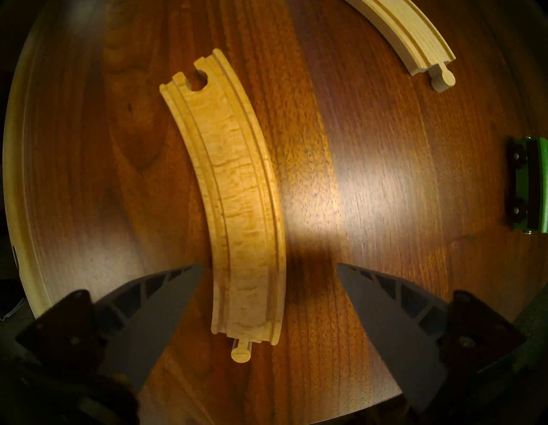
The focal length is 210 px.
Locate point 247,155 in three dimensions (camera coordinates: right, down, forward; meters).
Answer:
(-0.012, -0.029, 0.107)

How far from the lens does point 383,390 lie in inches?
5.28

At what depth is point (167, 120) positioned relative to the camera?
11.5 centimetres

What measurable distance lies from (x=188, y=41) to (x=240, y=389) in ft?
0.764

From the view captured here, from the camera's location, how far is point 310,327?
0.127 m

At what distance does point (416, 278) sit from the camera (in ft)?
0.415

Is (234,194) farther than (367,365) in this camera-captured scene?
No

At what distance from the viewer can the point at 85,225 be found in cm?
11.9

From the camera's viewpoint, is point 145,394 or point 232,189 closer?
point 232,189

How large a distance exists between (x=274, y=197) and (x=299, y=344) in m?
0.098

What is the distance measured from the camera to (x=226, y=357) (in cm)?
12.8

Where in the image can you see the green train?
[530,184]

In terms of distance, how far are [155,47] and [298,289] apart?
176 mm

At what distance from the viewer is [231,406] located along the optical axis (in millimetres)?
131

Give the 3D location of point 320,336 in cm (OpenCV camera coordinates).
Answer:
(3.3, 8.1, 12.8)

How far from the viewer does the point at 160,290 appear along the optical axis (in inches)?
3.08

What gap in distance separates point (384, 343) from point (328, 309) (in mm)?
53
